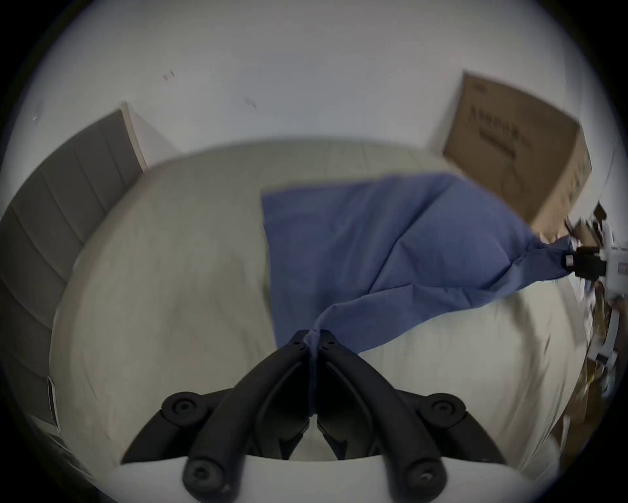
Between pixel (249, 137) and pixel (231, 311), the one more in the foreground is pixel (231, 311).
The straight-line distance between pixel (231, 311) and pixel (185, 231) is 20.3 centimeters.
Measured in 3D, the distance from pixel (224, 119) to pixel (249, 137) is 13.3 centimeters.
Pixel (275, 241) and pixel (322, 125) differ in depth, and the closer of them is pixel (275, 241).
